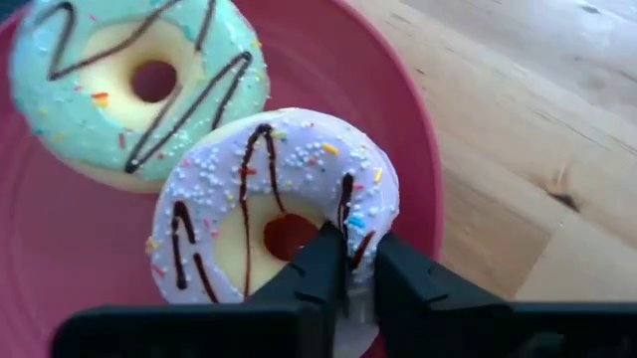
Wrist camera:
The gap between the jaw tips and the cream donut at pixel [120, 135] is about 8.4cm.
